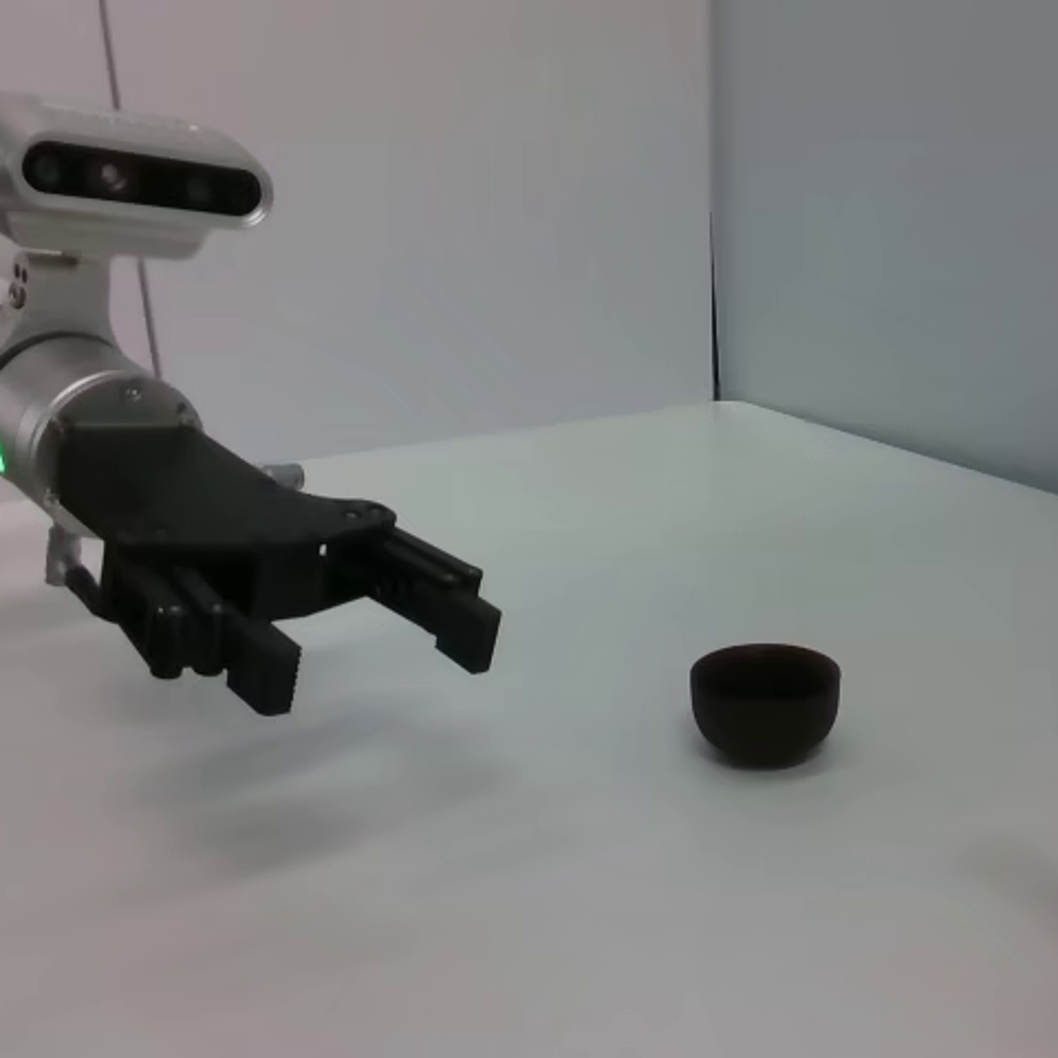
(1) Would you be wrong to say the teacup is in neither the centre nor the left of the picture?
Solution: no
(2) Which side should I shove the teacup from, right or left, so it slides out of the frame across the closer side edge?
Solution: left
